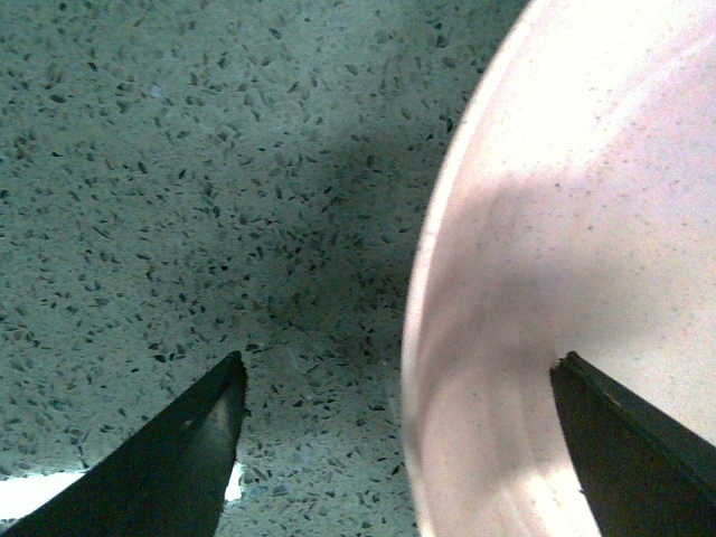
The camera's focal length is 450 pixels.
Input: If I'm looking through this camera, how far away is pixel <397, 321>?
Output: It's roughly 106 millimeters from the lens.
Input: Quick sanity check: pixel <281, 379> more than 170 millimeters out from the camera?
Output: no
Input: What's the as-the-crow-flies distance from pixel <154, 474> to pixel <714, 179>?
Output: Estimated: 128 millimeters.
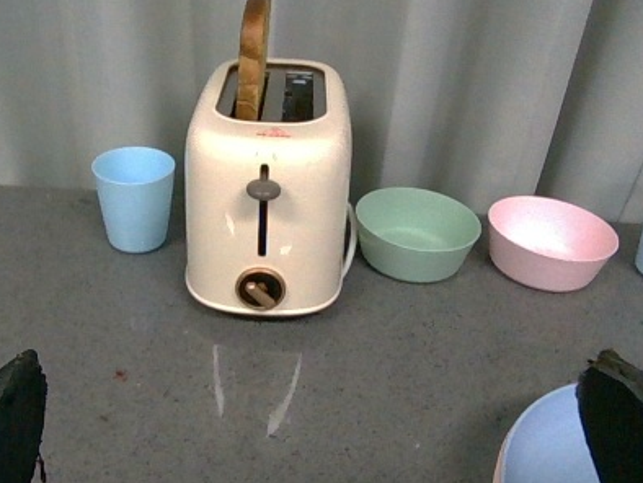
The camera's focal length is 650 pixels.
Input: If I'm looking through this camera, how far away is pixel <586, 294>?
Output: It's roughly 634 millimeters from the lens.
Input: Quick sanity check: pixel <345, 465> more than 200 millimeters out from the camera?
Output: yes
Input: What's the as-the-crow-flies distance from pixel <586, 294> to pixel <368, 400>?
Output: Estimated: 265 millimeters.
